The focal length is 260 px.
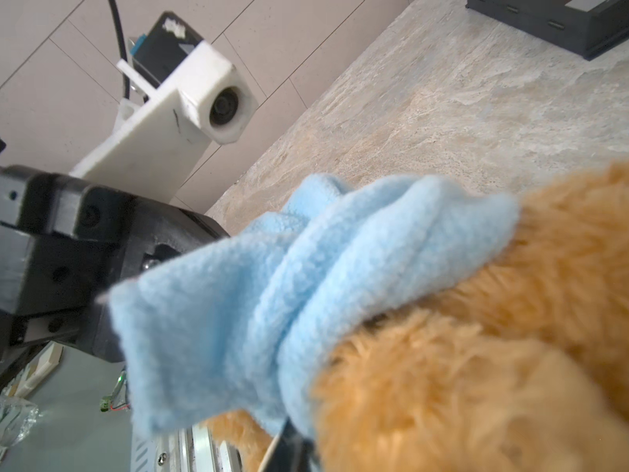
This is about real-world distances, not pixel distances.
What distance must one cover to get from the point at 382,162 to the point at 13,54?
1.791 feet

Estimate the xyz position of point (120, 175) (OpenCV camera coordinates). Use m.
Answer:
(-0.092, -0.027, 0.132)

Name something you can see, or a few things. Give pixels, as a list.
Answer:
- white cord [271, 451]

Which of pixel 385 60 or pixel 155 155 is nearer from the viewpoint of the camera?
pixel 155 155

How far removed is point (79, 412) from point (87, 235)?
49.1cm

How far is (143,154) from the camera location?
0.134 m

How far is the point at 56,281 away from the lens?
99mm

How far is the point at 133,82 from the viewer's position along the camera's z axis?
13.3cm

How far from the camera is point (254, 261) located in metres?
0.072

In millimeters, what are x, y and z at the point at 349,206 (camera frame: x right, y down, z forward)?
(10, -7, 73)

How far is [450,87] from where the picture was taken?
1.133 ft

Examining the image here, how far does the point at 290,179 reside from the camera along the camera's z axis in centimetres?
44.1

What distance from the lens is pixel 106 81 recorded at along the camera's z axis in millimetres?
469

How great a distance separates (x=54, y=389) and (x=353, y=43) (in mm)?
878

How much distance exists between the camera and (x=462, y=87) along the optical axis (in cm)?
33.1

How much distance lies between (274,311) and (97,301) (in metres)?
0.089

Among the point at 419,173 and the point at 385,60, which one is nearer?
the point at 419,173

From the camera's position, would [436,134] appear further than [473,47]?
No
